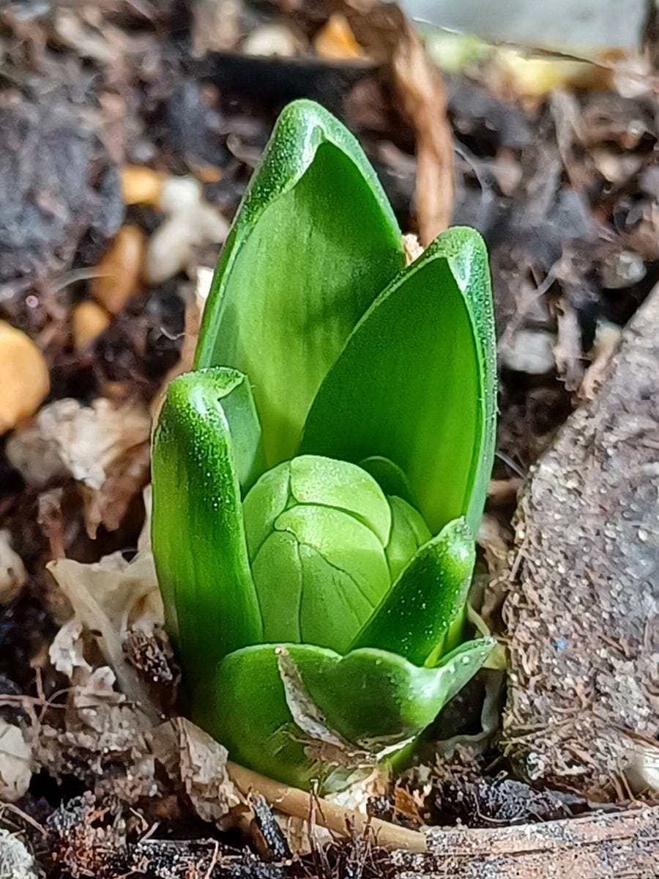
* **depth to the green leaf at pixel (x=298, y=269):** 15.6cm
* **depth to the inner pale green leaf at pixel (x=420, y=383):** 15.2cm
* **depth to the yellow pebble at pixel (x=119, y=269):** 21.4cm
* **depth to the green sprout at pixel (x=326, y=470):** 14.9cm
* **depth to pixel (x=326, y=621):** 14.6cm
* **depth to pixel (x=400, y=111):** 22.8cm
